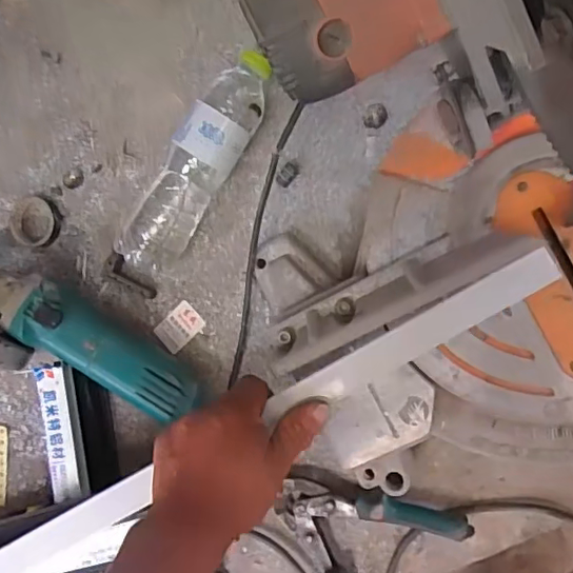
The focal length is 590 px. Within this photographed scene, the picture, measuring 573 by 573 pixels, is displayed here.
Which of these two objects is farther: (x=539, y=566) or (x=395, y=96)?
(x=539, y=566)

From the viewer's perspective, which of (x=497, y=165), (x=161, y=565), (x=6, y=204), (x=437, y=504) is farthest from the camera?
(x=6, y=204)

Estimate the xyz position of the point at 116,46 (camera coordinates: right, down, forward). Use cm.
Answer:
(-16.9, -23.8, 58.6)

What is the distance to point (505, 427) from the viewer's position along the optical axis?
48.4cm

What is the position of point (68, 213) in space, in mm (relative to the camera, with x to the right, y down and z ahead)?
(-224, -75, 608)

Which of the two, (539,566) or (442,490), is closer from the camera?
(442,490)

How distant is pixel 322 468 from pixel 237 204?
0.883 feet

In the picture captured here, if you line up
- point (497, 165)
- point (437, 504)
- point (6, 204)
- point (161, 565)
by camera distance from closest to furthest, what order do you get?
point (161, 565) < point (497, 165) < point (437, 504) < point (6, 204)

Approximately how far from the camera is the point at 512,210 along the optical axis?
0.464 m

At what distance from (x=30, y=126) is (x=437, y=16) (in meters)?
0.432

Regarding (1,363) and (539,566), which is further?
(539,566)

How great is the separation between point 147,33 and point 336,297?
327 millimetres

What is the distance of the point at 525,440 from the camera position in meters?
0.482

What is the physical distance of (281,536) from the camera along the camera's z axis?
576 mm

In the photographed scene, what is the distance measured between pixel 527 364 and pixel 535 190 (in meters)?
0.136

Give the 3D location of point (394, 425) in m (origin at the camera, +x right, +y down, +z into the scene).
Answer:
(0.088, 0.113, 0.482)

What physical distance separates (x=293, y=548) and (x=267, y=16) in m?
0.472

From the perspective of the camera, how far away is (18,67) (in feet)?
1.972

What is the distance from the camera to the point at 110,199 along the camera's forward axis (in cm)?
59.9

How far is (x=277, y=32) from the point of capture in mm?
357

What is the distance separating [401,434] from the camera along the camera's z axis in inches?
18.93

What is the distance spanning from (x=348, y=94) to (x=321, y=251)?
0.149 m

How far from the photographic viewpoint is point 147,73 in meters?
0.583
